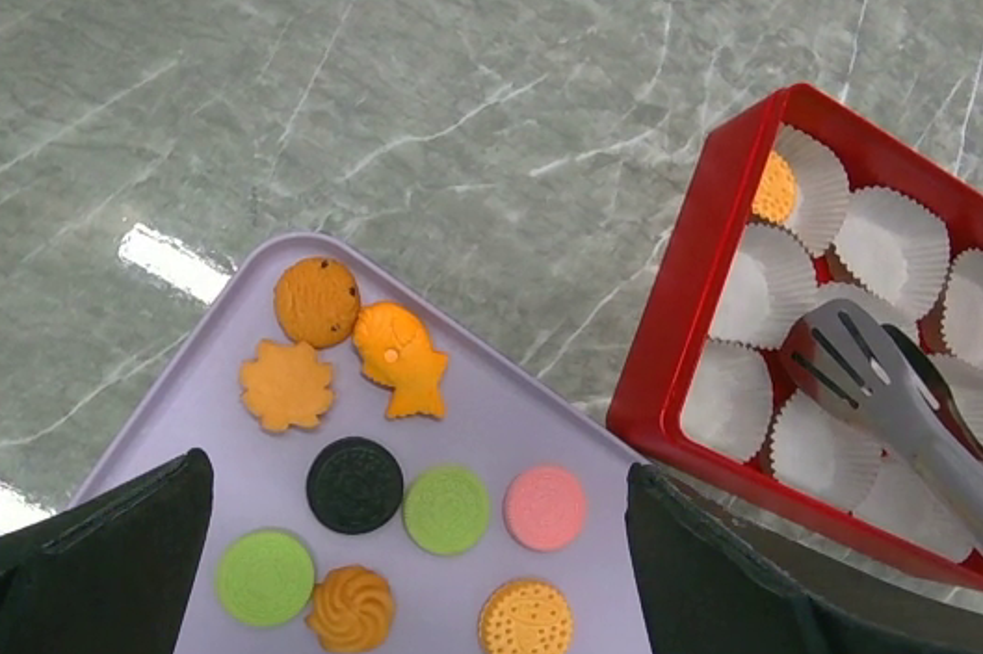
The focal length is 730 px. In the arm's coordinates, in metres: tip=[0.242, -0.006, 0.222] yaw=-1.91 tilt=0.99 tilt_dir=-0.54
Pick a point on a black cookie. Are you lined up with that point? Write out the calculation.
Black cookie: at (355, 478)
Spot straight below the gripper: (304, 458)
Error right in the image ≈ 0.022 m
Error up in the image ≈ -0.008 m
Image right, in the arm's axes = (cos(yaw), sin(yaw)) = (cos(-1.91), sin(-1.91)) = (-0.333, -0.943)
Image up, in the arm's axes = (-sin(yaw), cos(yaw)) = (0.943, -0.333)
Move = error right × image right + error up × image up = 0.022 × (-0.333, -0.943) + (-0.008) × (0.943, -0.333) = (-0.015, -0.018) m
New position = tip + move = (0.242, -0.006) + (-0.015, -0.018) = (0.227, -0.024) m
Length of the move = √((-0.015)² + (-0.018)²) = 0.023 m
Lined up (within 0.02 m)? 0.023 ≥ 0.02, so no
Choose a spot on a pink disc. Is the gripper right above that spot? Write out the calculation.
Pink disc: at (545, 506)
Spot straight below the gripper: (304, 458)
Error right in the image ≈ 0.122 m
Error up in the image ≈ -0.023 m
Image right, in the arm's axes = (cos(yaw), sin(yaw)) = (cos(-1.91), sin(-1.91)) = (-0.333, -0.943)
Image up, in the arm's axes = (-sin(yaw), cos(yaw)) = (0.943, -0.333)
Move = error right × image right + error up × image up = 0.122 × (-0.333, -0.943) + (-0.023) × (0.943, -0.333) = (-0.062, -0.107) m
New position = tip + move = (0.242, -0.006) + (-0.062, -0.107) = (0.180, -0.113) m
Length of the move = √((-0.062)² + (-0.107)²) = 0.124 m
Lined up (within 0.02 m)? 0.124 ≥ 0.02, so no
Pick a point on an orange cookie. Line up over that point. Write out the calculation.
Orange cookie: at (318, 301)
Spot straight below the gripper: (304, 458)
Error right in the image ≈ 0.003 m
Error up in the image ≈ 0.074 m
Image right, in the arm's axes = (cos(yaw), sin(yaw)) = (cos(-1.91), sin(-1.91)) = (-0.333, -0.943)
Image up, in the arm's axes = (-sin(yaw), cos(yaw)) = (0.943, -0.333)
Move = error right × image right + error up × image up = 0.003 × (-0.333, -0.943) + 0.074 × (0.943, -0.333) = (0.069, -0.027) m
New position = tip + move = (0.242, -0.006) + (0.069, -0.027) = (0.311, -0.033) m
Length of the move = √(0.069² + (-0.027)²) = 0.074 m
Lined up before moving (within 0.02 m)? 0.074 ≥ 0.02, so no
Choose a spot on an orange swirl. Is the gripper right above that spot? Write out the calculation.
Orange swirl: at (350, 617)
Spot straight below the gripper: (304, 458)
Error right in the image ≈ 0.022 m
Error up in the image ≈ -0.073 m
Image right, in the arm's axes = (cos(yaw), sin(yaw)) = (cos(-1.91), sin(-1.91)) = (-0.333, -0.943)
Image up, in the arm's axes = (-sin(yaw), cos(yaw)) = (0.943, -0.333)
Move = error right × image right + error up × image up = 0.022 × (-0.333, -0.943) + (-0.073) × (0.943, -0.333) = (-0.076, 0.004) m
New position = tip + move = (0.242, -0.006) + (-0.076, 0.004) = (0.166, -0.002) m
Length of the move = √((-0.076)² + 0.004²) = 0.076 m
Lined up (within 0.02 m)? 0.076 ≥ 0.02, so no
